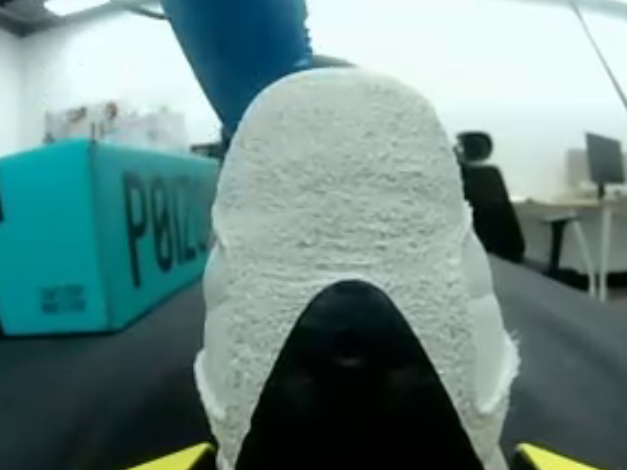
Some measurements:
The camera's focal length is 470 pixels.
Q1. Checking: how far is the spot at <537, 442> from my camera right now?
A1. Roughly 0.147 m.

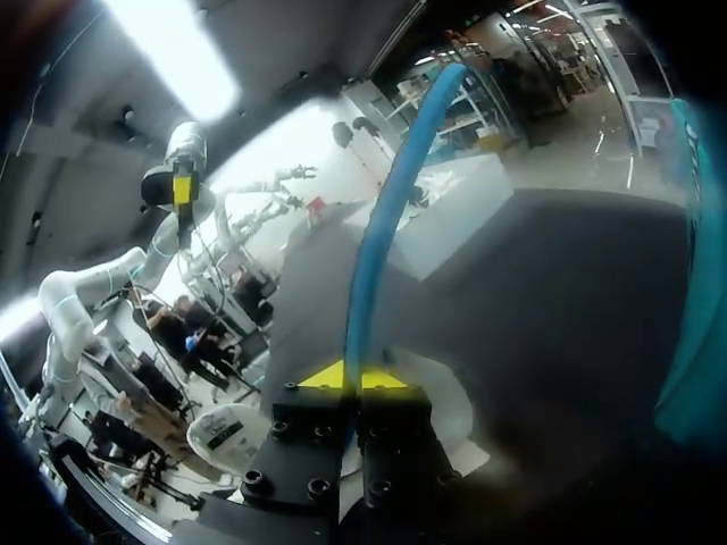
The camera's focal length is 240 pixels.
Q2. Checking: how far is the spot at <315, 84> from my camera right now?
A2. Roughly 3.766 m.

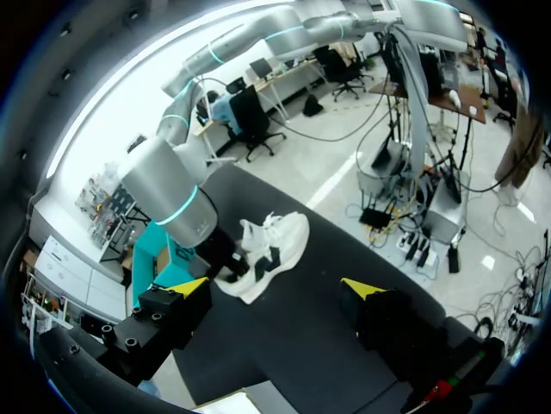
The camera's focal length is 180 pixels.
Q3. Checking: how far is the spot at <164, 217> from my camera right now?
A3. Roughly 0.241 m.

